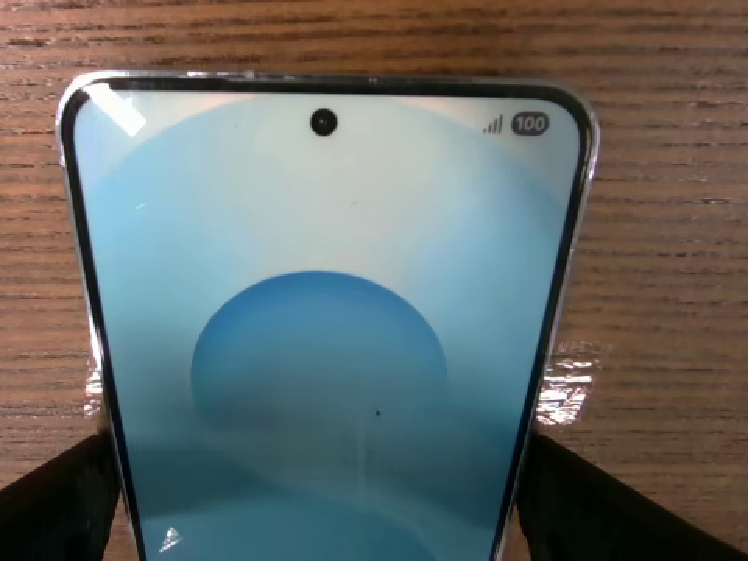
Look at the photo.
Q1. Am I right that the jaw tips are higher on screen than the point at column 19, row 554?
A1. yes

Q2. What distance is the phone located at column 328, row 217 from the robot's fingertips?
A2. 5 centimeters

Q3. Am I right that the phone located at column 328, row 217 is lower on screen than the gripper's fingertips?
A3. no

